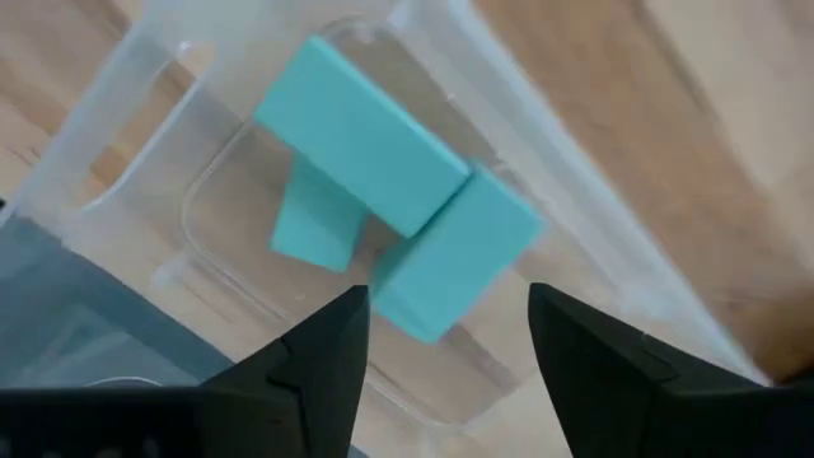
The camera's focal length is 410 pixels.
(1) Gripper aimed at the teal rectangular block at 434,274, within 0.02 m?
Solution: Yes
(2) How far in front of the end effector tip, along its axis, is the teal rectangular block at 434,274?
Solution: About 3.2 cm
